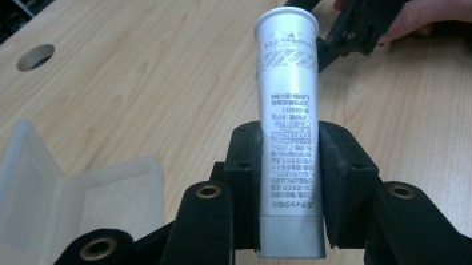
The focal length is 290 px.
From the camera, how far is the white tube? Round it. Tell me briefly.
The camera sees the white tube at a depth of 0.10 m.
I'm curious how wide the white tube is. Round it. Tell me briefly.
The estimated width of the white tube is 0.02 m.
